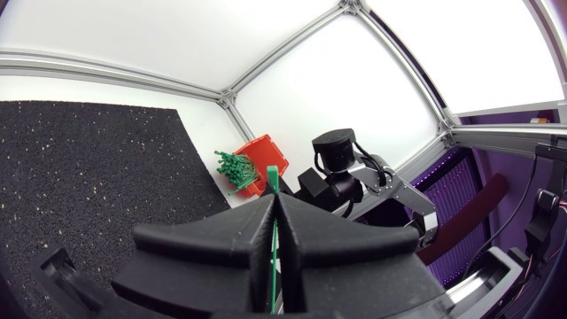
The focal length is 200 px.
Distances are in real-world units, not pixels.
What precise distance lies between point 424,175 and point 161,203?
2.887 meters

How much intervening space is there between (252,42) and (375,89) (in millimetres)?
523

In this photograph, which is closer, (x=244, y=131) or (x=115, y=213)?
(x=115, y=213)

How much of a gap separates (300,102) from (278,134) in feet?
0.546

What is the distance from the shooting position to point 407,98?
2.253 feet

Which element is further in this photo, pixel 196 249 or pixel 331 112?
pixel 331 112

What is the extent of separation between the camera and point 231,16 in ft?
1.668

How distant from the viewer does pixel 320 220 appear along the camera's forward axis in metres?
0.061

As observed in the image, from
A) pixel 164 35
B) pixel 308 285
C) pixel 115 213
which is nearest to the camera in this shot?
pixel 308 285

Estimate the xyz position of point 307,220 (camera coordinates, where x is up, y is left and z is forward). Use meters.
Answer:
(-0.025, -0.011, 0.062)

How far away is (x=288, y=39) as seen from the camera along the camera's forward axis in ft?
2.593

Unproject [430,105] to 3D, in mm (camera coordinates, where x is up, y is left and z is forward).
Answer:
(161, -649, 647)

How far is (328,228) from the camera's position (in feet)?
0.166

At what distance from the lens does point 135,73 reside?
0.425 m

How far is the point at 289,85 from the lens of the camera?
2.737 feet

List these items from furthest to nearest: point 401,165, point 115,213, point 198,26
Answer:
point 401,165
point 198,26
point 115,213

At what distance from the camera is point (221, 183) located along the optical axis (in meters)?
0.547

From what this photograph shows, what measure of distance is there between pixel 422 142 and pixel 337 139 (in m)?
0.641

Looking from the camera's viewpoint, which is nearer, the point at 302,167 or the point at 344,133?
the point at 344,133

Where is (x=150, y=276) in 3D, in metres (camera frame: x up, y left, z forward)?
(-0.027, 0.025, 0.028)

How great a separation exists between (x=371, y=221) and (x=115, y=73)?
2189 millimetres

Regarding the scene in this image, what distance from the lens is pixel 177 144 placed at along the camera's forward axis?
1.548 ft

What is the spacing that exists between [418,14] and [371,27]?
0.938 ft
